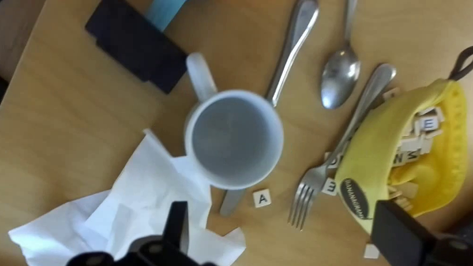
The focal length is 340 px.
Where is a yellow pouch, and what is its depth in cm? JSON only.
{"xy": [364, 175], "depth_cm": 37.6}
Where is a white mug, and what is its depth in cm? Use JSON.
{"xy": [233, 128], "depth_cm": 33.5}
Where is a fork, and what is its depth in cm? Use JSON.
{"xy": [312, 182], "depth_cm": 40.3}
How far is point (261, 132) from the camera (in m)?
0.306
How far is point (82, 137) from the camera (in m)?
0.361
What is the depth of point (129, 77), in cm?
35.5
